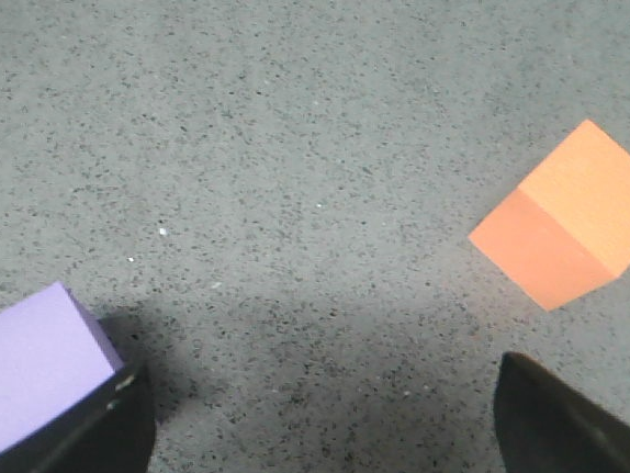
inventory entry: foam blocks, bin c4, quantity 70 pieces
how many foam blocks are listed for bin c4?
70 pieces
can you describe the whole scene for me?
the camera looks down at a grey, speckled surface that's mostly empty. a light purple block is partly cut off at the left edge, and an orange block sits tilted near the right edge. two dark, blurry gripper fingertips poke in from the bottom.
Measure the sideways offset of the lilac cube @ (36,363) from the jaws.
Probably 105 mm to the left.
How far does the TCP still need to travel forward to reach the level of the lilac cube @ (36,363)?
Roughly 67 mm.
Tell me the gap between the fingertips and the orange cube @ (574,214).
180 mm away.
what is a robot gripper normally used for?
it's used for grabbing, holding and moving objects.
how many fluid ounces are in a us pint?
there are 16 us fluid ounces in a us pint.
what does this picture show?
a speckled grey surface with a purple block at the left and an orange block at the right, seen from above with dark gripper fingers at the bottom edge.
